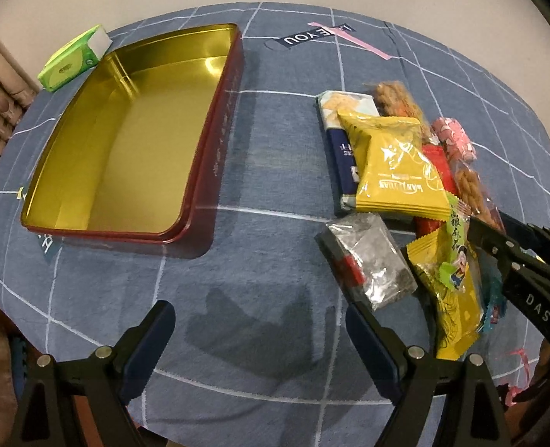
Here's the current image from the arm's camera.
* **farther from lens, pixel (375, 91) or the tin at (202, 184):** pixel (375, 91)
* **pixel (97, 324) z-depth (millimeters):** 143
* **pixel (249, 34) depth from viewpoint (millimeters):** 256
